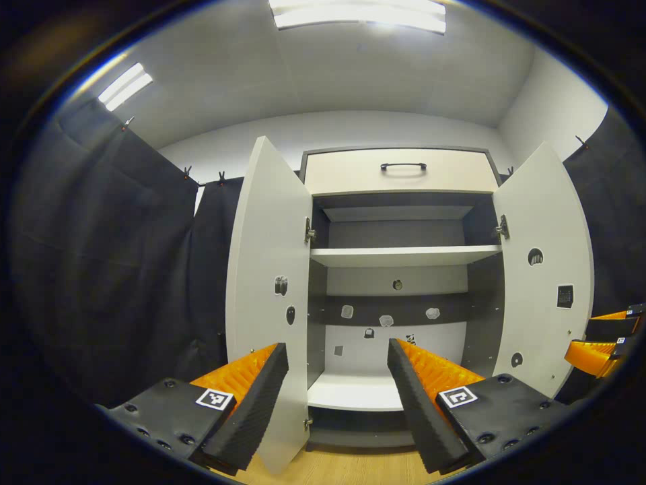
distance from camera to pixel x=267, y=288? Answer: 30.7 cm
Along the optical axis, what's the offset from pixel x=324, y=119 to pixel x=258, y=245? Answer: -130.0 cm
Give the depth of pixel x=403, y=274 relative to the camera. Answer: 65.9 cm
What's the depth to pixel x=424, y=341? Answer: 59.3 cm
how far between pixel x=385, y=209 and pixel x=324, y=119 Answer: 150.2 cm
